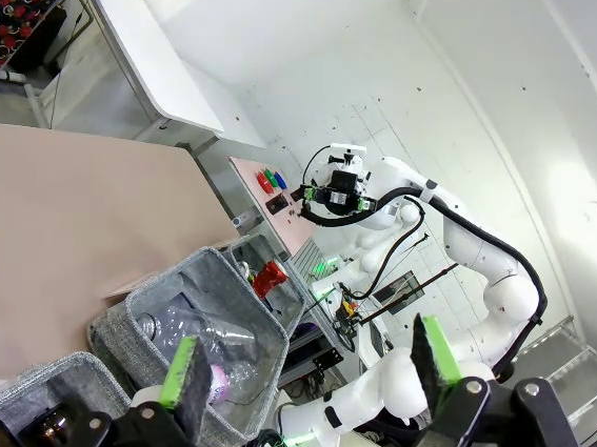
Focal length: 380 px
direct distance the surface at (101,55)–the surface at (63,65):
32 cm
estimated 3D distance, the surface at (96,392) to the surface at (214,321):
34 cm
proximity winner the surface at (219,82) vs the surface at (101,55):
the surface at (101,55)
the surface at (63,65) z distance from camera:
176 cm
